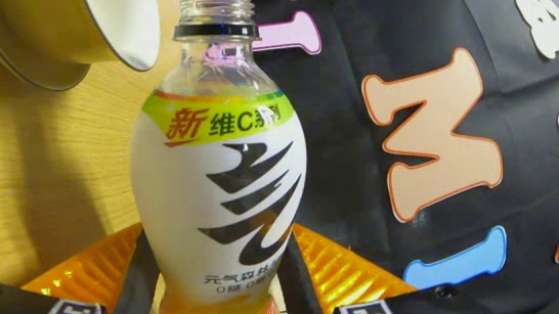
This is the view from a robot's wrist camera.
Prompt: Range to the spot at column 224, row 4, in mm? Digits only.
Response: 94

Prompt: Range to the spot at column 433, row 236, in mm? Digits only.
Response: 767

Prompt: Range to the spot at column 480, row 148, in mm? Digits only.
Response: 729

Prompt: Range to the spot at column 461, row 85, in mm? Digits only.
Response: 707

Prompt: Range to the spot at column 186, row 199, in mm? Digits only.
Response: 91

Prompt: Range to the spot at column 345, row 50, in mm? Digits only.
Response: 747

